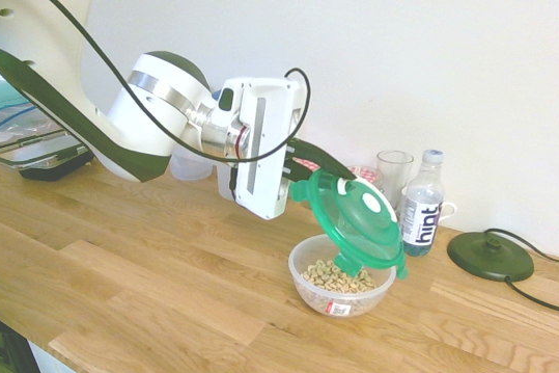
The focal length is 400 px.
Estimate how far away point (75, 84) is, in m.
0.393
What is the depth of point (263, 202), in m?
0.580
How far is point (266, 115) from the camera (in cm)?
52.9
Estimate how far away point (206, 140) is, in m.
0.570
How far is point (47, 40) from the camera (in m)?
0.345
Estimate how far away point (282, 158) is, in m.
0.544
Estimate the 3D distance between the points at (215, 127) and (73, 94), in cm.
19.9
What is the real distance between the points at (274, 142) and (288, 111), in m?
0.046
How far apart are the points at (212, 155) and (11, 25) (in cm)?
29.2
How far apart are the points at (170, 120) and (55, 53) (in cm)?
17.6
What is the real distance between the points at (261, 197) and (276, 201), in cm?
2.2
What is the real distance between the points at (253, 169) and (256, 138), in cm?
4.6
